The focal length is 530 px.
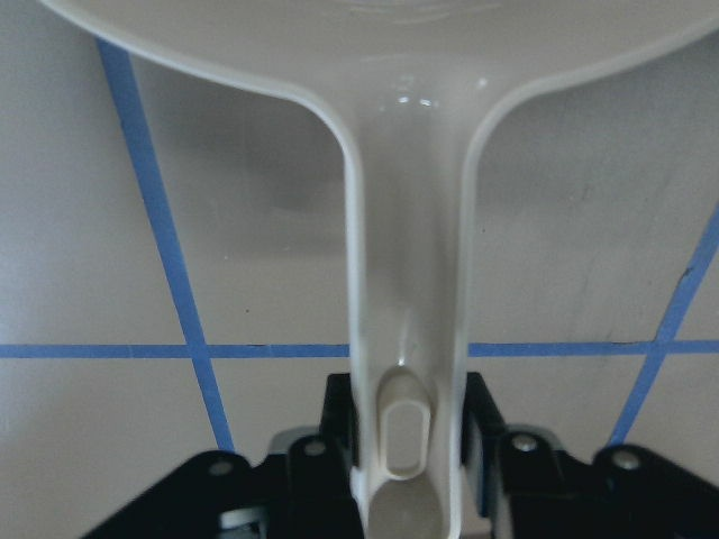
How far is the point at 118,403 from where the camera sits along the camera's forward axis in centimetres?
29.2

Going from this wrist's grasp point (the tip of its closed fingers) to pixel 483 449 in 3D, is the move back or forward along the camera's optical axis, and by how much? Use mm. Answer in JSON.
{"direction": "back", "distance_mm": 39}

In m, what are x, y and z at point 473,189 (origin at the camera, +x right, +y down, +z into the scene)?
(0.035, -0.026, 0.175)

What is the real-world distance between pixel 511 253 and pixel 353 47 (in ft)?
0.379

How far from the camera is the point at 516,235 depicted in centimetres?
22.7

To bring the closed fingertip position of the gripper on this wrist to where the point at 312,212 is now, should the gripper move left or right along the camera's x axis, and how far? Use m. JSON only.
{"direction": "left", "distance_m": 0.035}

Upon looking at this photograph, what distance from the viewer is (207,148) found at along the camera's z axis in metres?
0.201

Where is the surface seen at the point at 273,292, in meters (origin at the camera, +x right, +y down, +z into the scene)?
(-0.044, 0.011, 0.244)

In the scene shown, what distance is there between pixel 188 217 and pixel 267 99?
2.49 inches

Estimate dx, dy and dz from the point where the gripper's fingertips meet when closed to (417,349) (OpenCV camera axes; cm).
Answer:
(0.4, -1.2, 1.0)

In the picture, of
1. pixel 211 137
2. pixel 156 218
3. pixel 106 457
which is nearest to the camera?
pixel 211 137

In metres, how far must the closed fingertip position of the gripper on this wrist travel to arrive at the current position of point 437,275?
0.039

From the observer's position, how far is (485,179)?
0.210m

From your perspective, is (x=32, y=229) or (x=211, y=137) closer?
(x=211, y=137)

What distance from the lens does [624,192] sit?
0.703 feet

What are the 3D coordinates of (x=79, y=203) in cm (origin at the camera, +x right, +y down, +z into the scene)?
(-11.9, -2.6, 21.5)

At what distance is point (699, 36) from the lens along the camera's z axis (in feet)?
0.551

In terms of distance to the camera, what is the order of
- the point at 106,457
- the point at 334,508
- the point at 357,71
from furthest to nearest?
the point at 106,457 > the point at 357,71 > the point at 334,508

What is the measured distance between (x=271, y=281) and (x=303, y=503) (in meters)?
0.163

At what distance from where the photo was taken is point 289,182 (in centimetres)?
21.0

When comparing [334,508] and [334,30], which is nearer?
[334,508]

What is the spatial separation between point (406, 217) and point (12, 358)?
230 millimetres

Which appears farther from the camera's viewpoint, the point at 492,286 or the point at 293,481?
the point at 492,286

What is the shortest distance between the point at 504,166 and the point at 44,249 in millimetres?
199

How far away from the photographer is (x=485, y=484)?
0.120 metres

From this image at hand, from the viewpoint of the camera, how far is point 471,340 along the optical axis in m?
0.265

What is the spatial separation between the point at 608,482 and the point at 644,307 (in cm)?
17.7
